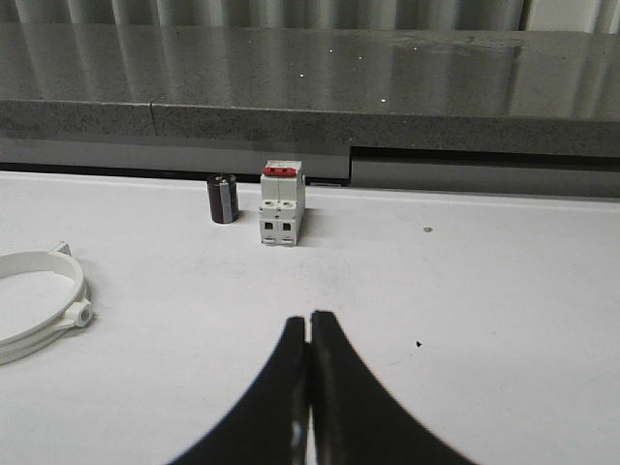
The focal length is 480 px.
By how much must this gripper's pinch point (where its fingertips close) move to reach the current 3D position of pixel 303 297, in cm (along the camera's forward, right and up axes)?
(27.8, -0.6, -3.2)

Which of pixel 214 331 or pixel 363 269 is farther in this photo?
pixel 363 269

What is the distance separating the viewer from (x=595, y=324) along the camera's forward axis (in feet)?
1.20

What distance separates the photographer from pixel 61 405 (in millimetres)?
306

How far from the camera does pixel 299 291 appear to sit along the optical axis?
0.40 meters

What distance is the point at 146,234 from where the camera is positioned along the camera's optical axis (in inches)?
19.09

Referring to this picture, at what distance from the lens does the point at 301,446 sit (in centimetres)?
6.7

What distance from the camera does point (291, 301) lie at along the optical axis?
0.39 meters

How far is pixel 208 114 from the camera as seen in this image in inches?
21.38

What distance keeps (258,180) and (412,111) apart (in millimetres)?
201

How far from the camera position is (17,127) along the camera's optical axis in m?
0.58

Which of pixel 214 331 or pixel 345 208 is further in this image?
pixel 345 208

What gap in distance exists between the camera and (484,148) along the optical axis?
1.709ft

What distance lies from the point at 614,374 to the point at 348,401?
1.073ft

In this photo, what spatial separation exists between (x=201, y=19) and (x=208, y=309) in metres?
0.92

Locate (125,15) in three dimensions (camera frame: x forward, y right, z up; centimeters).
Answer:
(112.7, -42.5, 48.1)

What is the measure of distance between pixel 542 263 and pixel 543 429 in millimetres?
186

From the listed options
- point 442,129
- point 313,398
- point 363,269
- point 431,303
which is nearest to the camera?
point 313,398

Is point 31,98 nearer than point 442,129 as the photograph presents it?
No

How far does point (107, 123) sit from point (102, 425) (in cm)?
37.9

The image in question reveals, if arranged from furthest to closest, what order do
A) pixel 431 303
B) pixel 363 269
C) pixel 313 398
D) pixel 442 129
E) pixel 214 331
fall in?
pixel 442 129 > pixel 363 269 > pixel 431 303 > pixel 214 331 > pixel 313 398

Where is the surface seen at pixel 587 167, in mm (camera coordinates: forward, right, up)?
(535, 312, 60)

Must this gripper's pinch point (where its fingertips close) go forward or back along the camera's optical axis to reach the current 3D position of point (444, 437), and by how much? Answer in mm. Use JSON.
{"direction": "forward", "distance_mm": 167}

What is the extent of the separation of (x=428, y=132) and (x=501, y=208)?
0.12 meters

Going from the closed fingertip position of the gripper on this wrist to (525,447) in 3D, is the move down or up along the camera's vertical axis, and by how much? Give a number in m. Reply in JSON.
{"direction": "down", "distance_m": 0.098}

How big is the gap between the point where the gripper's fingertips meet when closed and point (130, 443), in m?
0.22

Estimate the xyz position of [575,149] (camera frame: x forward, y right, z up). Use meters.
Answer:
(0.508, 0.284, 0.076)
